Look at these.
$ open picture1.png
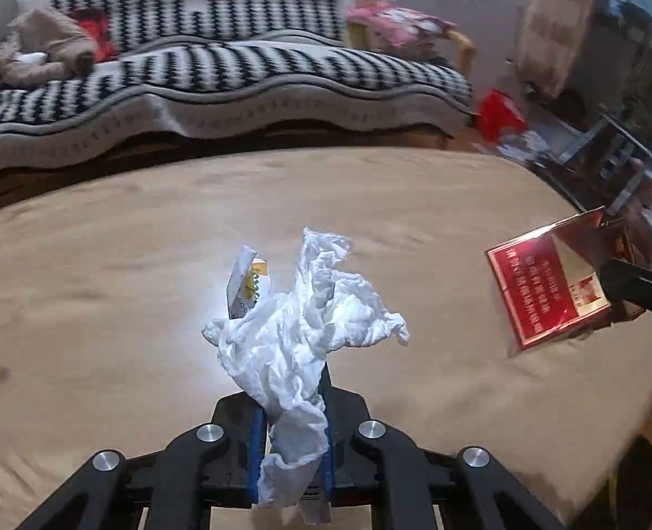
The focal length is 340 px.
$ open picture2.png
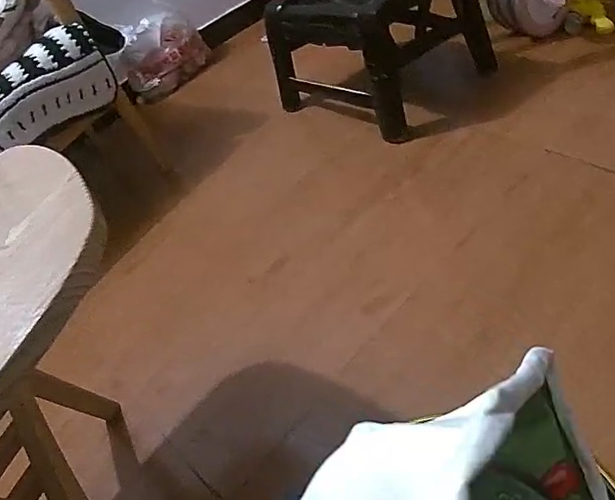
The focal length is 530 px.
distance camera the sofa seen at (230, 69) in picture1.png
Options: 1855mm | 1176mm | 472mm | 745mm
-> 745mm
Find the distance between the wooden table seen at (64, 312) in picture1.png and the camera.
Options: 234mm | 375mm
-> 234mm
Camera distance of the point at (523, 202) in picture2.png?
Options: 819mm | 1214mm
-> 819mm
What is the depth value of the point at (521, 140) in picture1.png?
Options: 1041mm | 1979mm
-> 1979mm
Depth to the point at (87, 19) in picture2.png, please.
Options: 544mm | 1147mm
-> 1147mm
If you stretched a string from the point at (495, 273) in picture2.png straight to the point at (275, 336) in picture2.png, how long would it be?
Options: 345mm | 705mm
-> 345mm
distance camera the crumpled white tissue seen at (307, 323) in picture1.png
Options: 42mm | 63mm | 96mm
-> 96mm
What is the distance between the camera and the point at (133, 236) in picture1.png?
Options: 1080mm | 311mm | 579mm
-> 311mm
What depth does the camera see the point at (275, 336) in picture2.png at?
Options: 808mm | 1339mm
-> 808mm
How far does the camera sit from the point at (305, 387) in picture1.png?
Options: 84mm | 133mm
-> 84mm
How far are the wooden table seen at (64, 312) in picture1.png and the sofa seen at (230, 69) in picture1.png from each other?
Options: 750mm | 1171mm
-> 750mm
